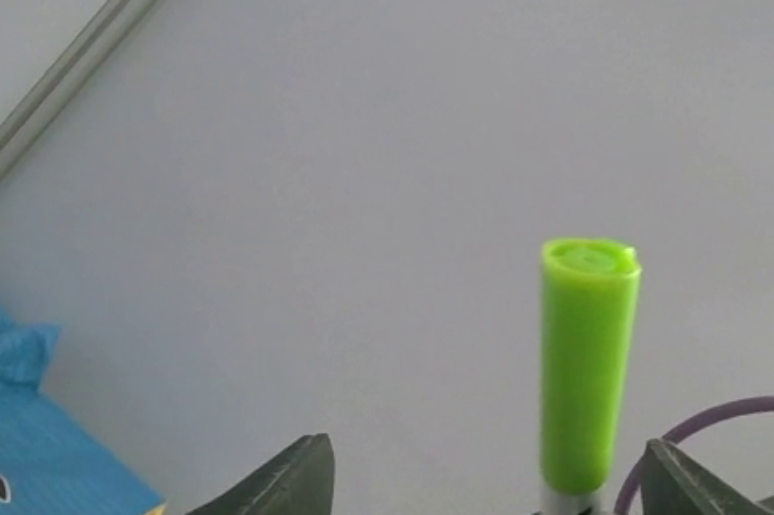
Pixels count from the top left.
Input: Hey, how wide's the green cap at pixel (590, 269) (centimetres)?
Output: 1.1 centimetres
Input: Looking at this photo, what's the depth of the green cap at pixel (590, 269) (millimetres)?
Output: 93 millimetres
